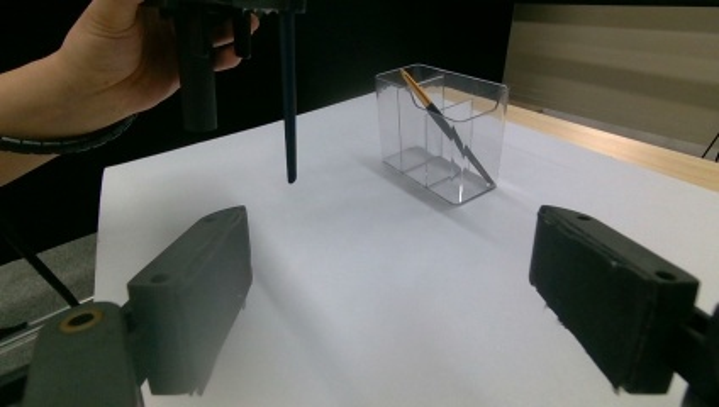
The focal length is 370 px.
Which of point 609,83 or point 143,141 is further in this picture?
point 609,83

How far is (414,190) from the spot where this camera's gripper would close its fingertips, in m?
0.27

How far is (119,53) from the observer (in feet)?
0.78

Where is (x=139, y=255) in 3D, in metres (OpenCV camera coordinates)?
(-0.202, 0.048, 0.338)

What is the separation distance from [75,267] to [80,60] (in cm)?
155.1

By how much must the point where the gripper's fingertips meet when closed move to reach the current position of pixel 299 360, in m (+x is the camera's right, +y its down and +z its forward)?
(-0.046, 0.092, 0.118)

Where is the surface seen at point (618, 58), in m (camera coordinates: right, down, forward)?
(0.886, -0.494, 1.249)

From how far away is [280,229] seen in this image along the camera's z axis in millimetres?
348

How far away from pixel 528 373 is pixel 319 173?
29.4cm

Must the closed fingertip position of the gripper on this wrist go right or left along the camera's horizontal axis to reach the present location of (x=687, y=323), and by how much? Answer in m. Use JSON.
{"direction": "right", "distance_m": 0.049}

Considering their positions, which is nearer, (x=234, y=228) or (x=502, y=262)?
(x=234, y=228)

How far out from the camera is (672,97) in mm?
1180

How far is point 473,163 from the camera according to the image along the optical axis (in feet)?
1.09

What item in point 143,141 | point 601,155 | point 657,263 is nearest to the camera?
point 657,263

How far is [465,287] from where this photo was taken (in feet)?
0.87

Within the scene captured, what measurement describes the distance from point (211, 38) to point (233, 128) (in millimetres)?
877

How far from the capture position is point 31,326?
119.9 centimetres

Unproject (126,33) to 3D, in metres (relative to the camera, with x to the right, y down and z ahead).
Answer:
(-0.147, -0.108, 0.231)

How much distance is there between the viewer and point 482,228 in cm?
31.8

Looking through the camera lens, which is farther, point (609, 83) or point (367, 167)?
point (609, 83)

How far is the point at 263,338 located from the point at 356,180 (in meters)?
0.21

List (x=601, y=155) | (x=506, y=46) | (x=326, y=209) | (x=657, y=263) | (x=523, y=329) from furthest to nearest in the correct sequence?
(x=506, y=46) → (x=601, y=155) → (x=326, y=209) → (x=523, y=329) → (x=657, y=263)

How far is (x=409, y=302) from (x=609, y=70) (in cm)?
143.2

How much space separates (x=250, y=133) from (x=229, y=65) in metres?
0.31

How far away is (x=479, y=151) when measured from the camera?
32.8 centimetres

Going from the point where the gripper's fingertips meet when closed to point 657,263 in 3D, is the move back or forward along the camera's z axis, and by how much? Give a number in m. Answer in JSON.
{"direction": "back", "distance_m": 0.045}

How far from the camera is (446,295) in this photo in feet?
0.85
